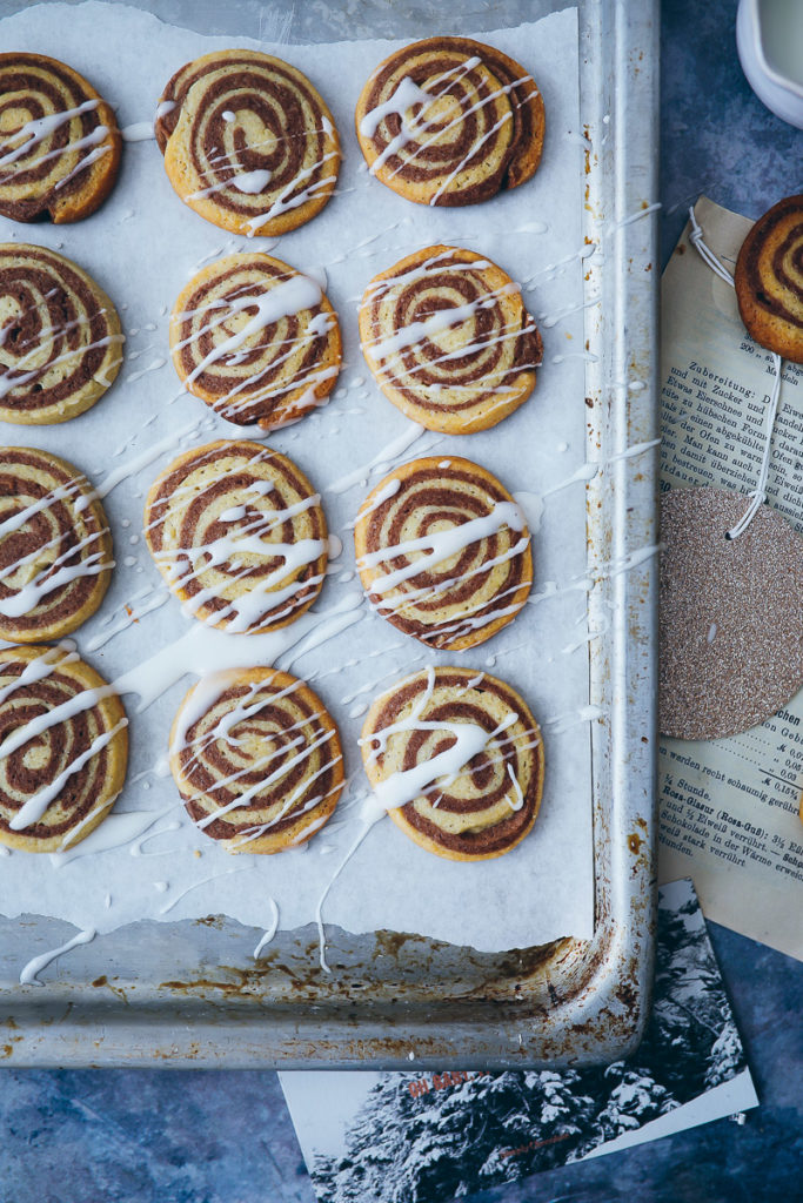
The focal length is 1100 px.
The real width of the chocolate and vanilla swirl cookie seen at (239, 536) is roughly 6.4 centimeters.
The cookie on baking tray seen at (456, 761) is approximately 6.3 centimeters in width.
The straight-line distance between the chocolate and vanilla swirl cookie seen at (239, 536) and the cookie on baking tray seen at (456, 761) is 10.0 centimeters.
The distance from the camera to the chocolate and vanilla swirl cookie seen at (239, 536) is 34.9 centimeters.
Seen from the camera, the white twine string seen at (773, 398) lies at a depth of 37.2 centimeters.
